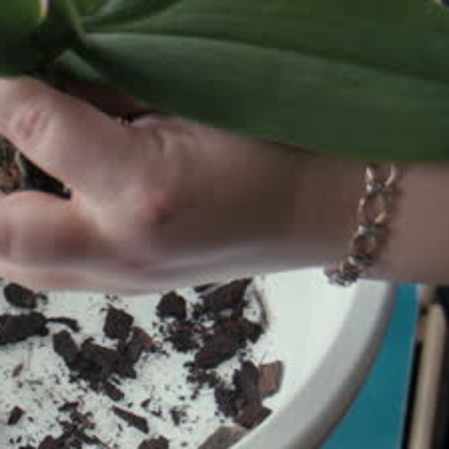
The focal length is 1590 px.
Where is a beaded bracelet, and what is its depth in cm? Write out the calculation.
Location: (367, 225)
Endpoints: (345, 285), (391, 165)
Span in pixels = sqrt((391 - 345)^2 + (285 - 165)^2) = 129 px
Actual span: about 5.0 cm
Distance from the camera = focal length * actual span / span in pixels = 1590 * 5.0 / 129 = 61.6 cm
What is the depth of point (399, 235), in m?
0.62
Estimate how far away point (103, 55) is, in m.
0.64
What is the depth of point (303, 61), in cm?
61.3
